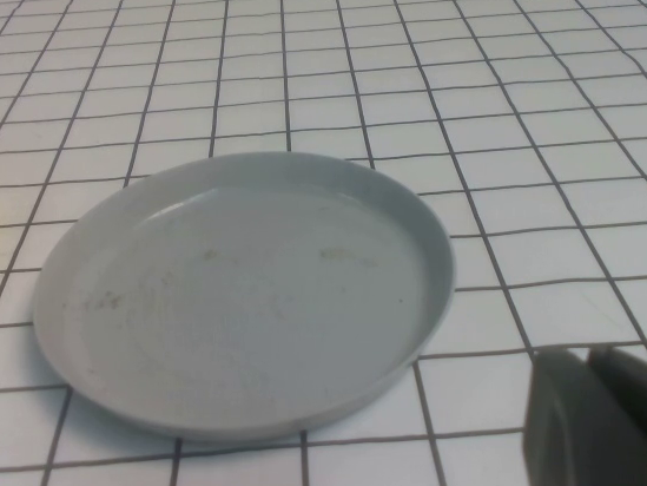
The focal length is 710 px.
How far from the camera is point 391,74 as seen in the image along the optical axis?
513 millimetres

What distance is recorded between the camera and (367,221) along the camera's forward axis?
371 millimetres

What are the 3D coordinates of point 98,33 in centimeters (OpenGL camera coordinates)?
(-18.5, 17.2, -59.7)

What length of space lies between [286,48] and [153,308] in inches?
11.64

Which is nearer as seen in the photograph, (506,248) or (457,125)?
(506,248)

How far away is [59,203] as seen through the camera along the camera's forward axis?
404mm

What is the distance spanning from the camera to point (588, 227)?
1.195 feet

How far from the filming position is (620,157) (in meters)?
0.414

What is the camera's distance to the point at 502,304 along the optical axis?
1.055 ft

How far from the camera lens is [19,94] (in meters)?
0.514

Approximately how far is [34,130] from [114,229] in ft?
0.485

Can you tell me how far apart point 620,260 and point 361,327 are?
0.131 metres

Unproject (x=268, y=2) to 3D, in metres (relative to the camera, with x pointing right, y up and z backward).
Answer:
(-0.048, 0.209, -0.636)

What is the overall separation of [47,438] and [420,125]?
288mm

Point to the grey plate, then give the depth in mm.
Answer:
(245, 291), 335 mm

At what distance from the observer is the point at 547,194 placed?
0.389m

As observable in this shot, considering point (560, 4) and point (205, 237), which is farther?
point (560, 4)

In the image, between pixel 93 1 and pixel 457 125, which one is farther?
pixel 93 1
